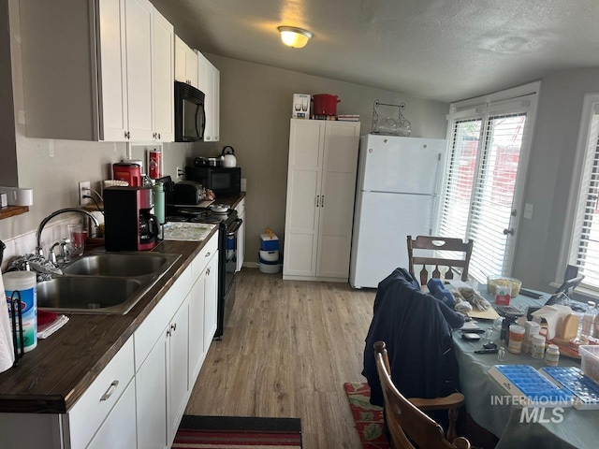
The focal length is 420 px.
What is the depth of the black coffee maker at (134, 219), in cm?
210.2
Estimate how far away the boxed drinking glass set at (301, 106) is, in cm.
449.2
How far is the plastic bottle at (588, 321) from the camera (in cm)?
174.9
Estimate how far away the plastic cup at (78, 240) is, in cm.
207.0
